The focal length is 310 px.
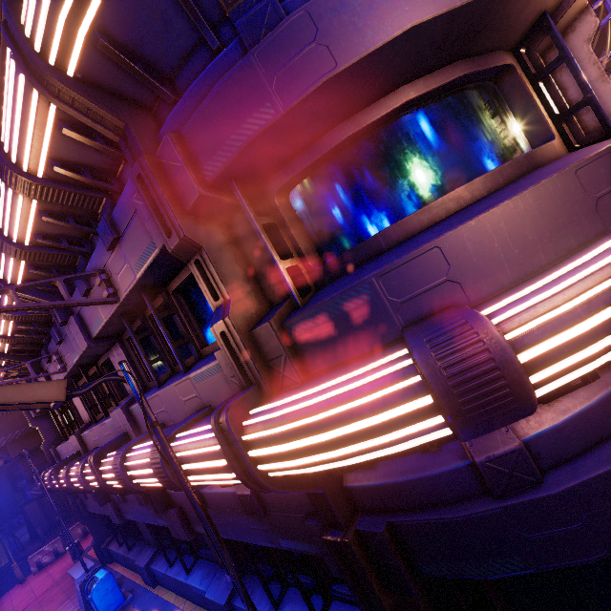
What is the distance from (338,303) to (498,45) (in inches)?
134

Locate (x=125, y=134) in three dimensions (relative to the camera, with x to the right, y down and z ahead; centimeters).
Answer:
(-212, -202, 361)

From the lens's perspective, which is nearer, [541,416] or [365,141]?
[541,416]

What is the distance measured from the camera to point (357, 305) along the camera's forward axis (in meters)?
2.85

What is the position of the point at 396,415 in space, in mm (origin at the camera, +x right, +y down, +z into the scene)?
(655, 792, 2193)

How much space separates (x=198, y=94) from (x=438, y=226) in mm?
2847

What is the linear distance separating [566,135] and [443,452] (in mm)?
3879

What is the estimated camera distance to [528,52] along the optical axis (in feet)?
12.3

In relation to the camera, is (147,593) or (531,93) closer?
(531,93)

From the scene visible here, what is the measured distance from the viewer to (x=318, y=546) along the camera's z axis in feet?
12.6

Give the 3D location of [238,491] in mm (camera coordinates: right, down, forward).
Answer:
(-1044, 2880, 4738)

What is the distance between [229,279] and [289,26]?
2.42 metres

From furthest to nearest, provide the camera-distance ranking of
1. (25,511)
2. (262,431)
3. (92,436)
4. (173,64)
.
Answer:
(25,511) → (92,436) → (173,64) → (262,431)

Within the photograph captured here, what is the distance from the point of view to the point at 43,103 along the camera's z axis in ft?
11.1

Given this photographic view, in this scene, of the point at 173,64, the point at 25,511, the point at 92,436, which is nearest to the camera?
the point at 173,64

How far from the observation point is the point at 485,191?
3117 mm

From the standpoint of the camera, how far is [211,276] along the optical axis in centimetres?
346

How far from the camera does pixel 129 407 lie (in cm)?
661

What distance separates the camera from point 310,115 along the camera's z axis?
294 cm

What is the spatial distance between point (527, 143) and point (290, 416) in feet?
13.8

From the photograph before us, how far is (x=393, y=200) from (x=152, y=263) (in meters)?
3.44

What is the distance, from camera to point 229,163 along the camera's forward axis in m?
3.12

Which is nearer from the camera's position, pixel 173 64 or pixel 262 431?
pixel 262 431
